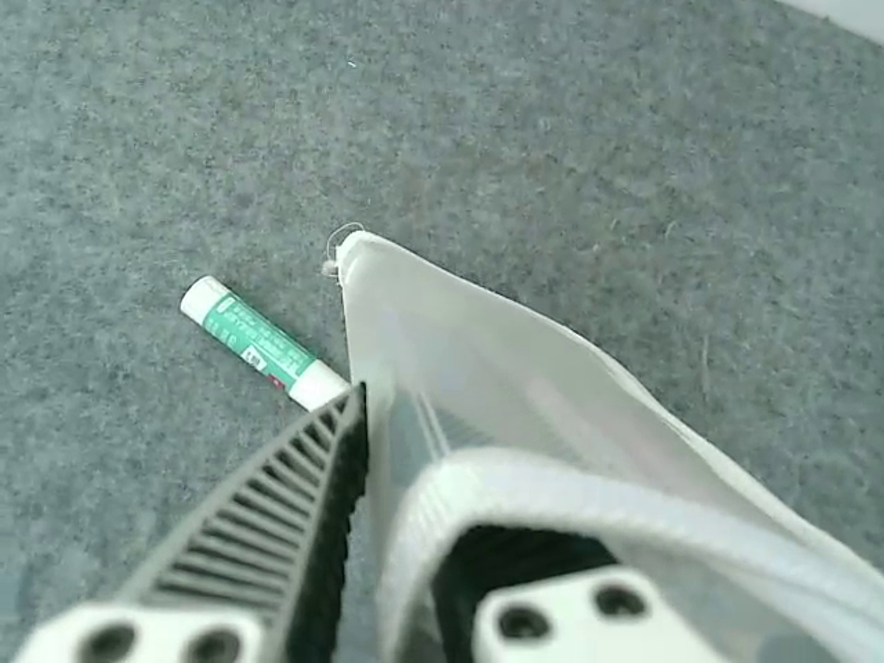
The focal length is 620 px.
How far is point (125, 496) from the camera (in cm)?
26.6
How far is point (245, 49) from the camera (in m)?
0.325
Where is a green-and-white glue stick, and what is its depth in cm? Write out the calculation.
Pixel: (258, 346)
Edge pixels: (247, 362), (276, 327)
Size in pixels = √((276 − 247)² + (362 − 327)²) = 45 px
Actual size ≈ 2.0 cm
Distance = focal length × actual size / size in pixels = 620 × 2.0 / 45 = 27.6 cm
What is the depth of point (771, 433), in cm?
31.5
